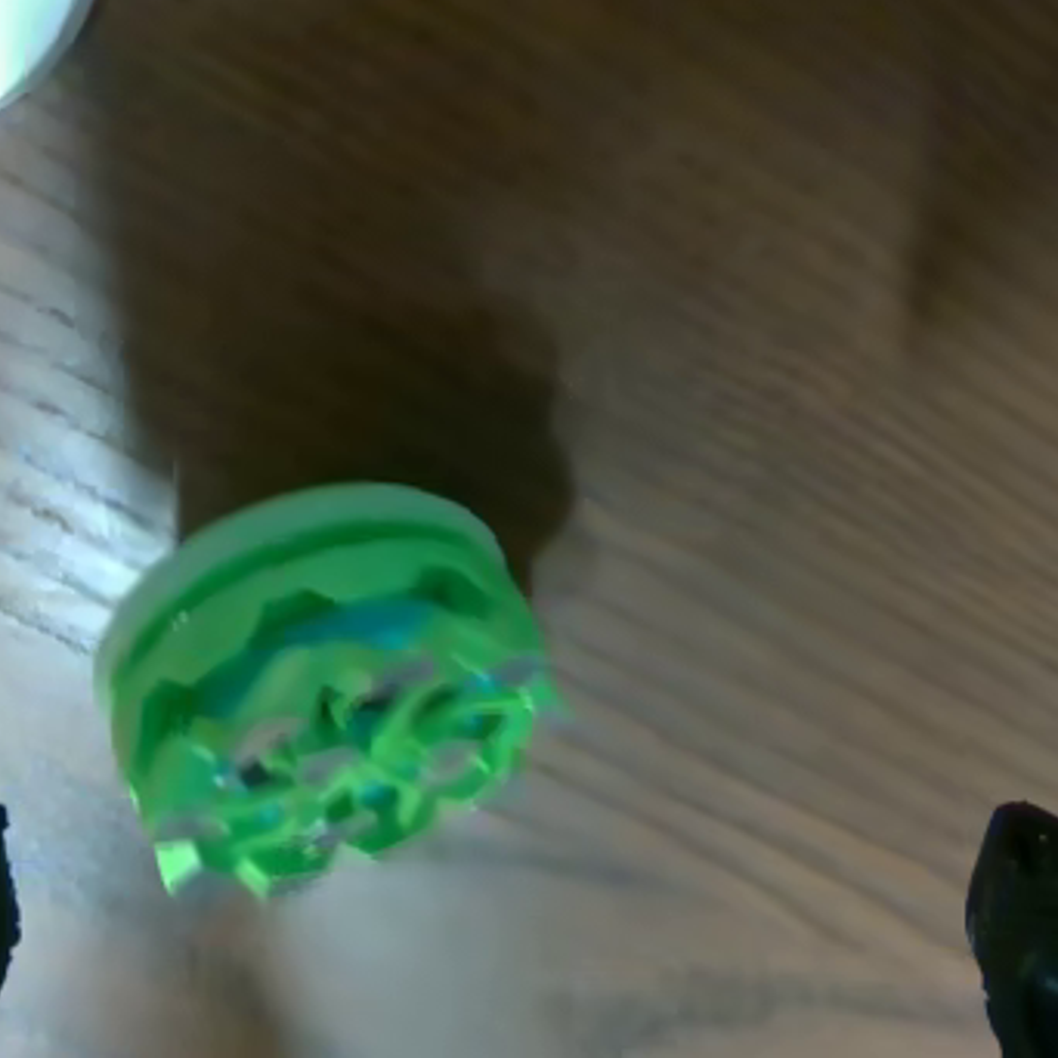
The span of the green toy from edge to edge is 4.6 centimetres.
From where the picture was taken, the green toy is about 9.8 centimetres away.
